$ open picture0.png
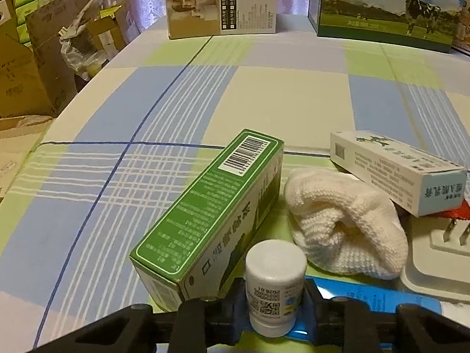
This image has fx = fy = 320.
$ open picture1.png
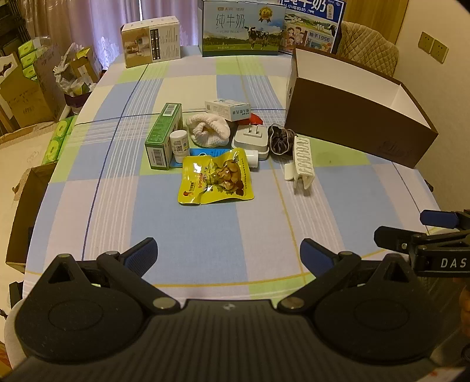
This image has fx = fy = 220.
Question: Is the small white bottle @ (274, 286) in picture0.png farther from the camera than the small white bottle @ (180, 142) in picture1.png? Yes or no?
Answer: No.

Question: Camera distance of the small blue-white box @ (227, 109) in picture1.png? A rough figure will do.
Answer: 13 in.

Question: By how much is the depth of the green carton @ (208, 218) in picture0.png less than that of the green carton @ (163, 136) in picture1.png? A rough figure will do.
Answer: 6 in.

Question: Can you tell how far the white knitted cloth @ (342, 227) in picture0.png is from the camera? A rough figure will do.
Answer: 7 in.

